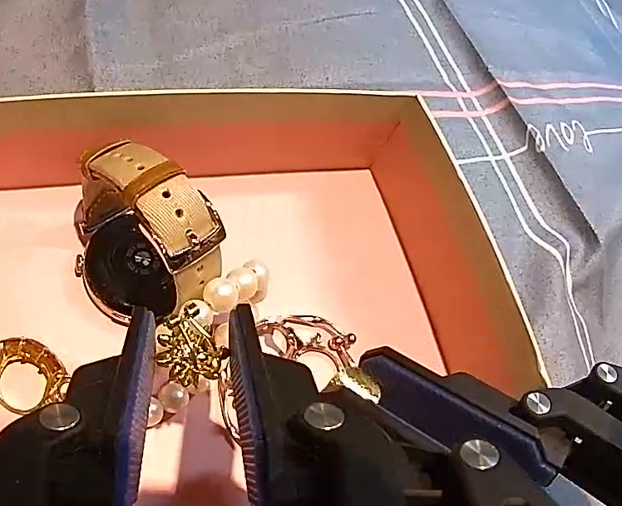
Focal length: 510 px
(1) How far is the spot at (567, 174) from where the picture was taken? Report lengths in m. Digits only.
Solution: 0.269
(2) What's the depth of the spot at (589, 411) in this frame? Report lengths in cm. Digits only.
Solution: 11.4
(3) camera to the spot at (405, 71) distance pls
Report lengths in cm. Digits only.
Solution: 27.4
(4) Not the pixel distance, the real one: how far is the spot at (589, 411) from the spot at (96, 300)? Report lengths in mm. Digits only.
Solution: 153
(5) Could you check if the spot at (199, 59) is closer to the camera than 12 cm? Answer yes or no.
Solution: No.
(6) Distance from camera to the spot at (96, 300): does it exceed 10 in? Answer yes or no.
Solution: No.
